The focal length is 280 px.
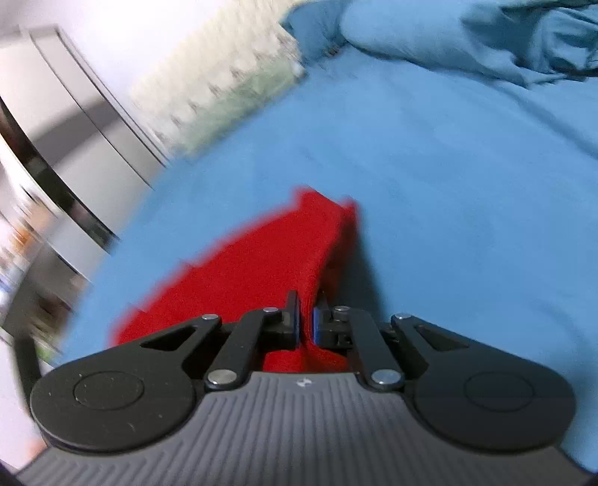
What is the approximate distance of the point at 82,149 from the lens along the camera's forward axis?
43.69 inches

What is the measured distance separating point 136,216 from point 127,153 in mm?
780

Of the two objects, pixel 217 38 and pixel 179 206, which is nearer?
pixel 179 206

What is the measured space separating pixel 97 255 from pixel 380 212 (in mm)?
1268

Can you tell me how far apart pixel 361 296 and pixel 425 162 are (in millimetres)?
147

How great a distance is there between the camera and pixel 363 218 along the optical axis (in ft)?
0.812

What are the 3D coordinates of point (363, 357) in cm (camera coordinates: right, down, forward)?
(1.5, 3.1, 6.5)

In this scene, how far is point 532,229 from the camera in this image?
0.451ft

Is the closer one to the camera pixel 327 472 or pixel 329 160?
pixel 327 472

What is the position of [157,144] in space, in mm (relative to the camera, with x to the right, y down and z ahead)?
(-1002, -622, 1630)

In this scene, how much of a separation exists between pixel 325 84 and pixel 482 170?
2.065ft

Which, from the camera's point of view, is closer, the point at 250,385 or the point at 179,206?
the point at 250,385

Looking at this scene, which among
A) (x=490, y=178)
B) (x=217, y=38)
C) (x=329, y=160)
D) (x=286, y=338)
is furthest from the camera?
(x=217, y=38)

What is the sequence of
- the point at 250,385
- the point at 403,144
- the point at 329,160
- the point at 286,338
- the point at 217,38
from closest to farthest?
the point at 250,385 → the point at 286,338 → the point at 403,144 → the point at 329,160 → the point at 217,38

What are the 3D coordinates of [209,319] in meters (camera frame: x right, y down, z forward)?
(-0.032, 0.028, 0.086)

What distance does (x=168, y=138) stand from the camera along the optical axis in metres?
1.476

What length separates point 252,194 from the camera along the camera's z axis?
0.440 meters

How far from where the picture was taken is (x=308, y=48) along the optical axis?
1026 millimetres

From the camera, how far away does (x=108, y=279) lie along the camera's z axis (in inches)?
26.14

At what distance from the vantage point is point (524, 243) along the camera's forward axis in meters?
0.136

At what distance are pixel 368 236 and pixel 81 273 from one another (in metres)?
1.217

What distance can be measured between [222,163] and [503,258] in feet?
2.291

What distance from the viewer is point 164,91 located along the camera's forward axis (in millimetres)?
1310
